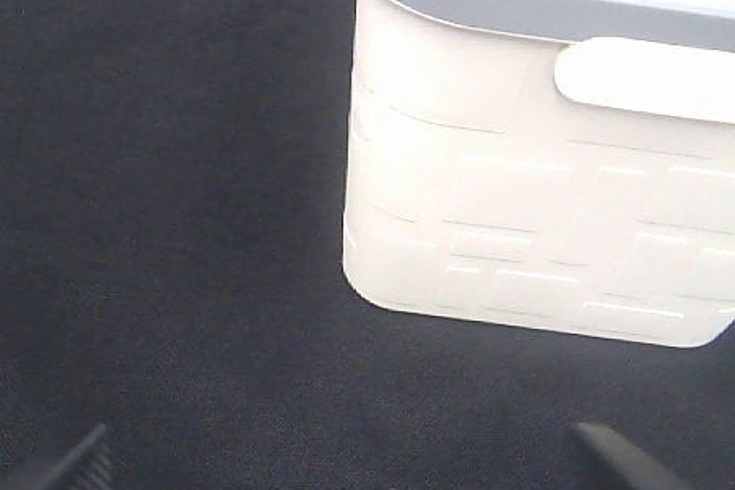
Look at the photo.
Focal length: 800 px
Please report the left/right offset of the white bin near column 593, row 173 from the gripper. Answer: 11.2 cm to the right
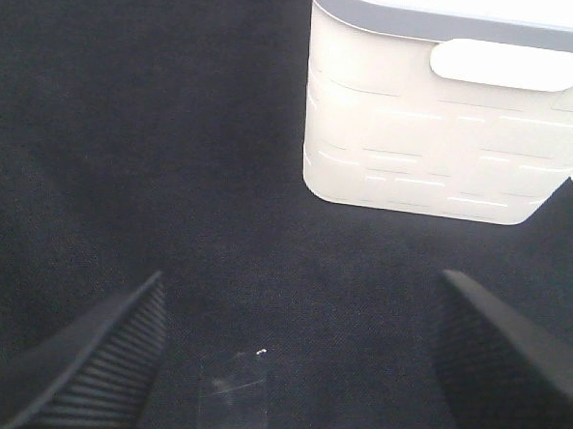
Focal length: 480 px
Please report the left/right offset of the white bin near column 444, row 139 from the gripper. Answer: 11.0 cm to the right
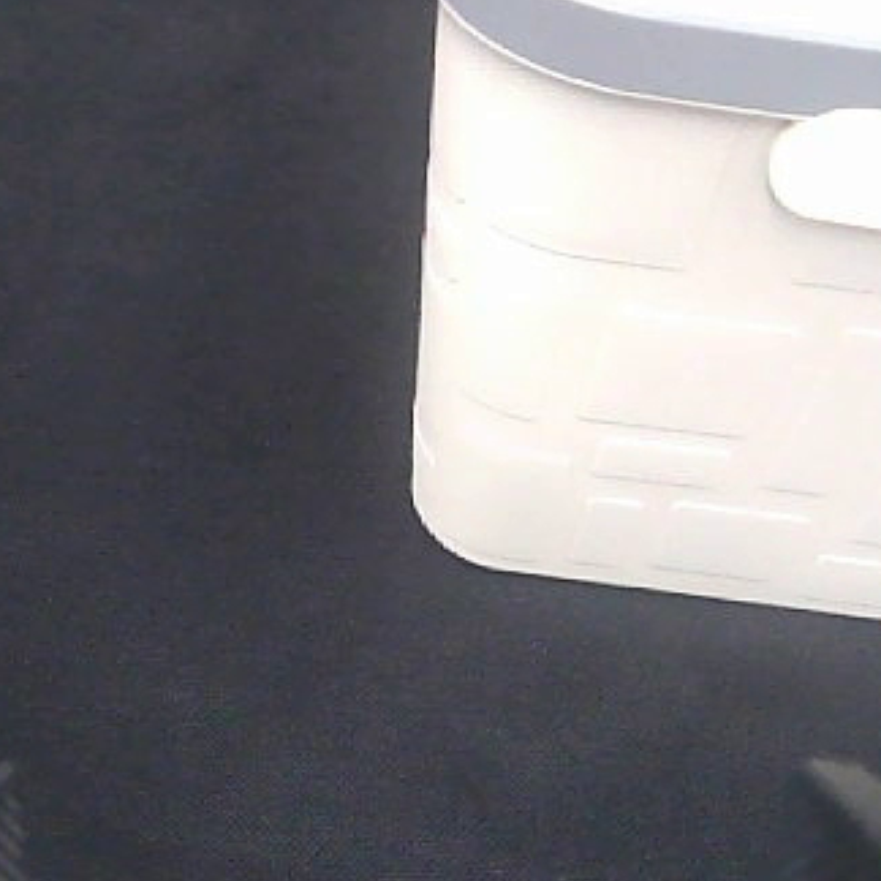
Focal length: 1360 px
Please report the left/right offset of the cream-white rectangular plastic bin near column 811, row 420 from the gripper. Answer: 11.4 cm to the right
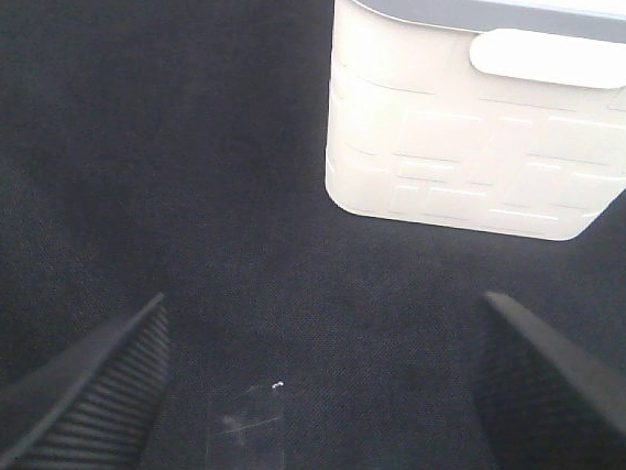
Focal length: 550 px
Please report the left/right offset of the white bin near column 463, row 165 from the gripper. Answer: 10.2 cm to the right
